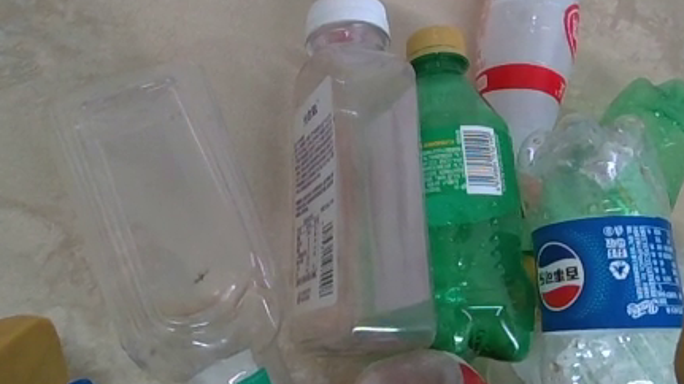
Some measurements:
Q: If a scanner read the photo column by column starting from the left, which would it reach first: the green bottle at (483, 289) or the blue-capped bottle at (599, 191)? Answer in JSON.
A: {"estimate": "the green bottle"}
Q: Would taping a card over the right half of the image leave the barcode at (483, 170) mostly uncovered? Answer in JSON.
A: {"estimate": "no"}
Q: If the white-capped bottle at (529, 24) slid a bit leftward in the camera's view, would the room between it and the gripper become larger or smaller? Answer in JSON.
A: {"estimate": "smaller"}
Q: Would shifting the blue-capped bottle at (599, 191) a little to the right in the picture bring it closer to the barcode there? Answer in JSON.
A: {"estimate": "no"}
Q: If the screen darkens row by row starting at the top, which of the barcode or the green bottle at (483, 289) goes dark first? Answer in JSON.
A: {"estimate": "the barcode"}
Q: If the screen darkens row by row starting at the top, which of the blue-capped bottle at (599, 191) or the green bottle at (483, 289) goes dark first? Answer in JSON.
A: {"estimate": "the blue-capped bottle"}
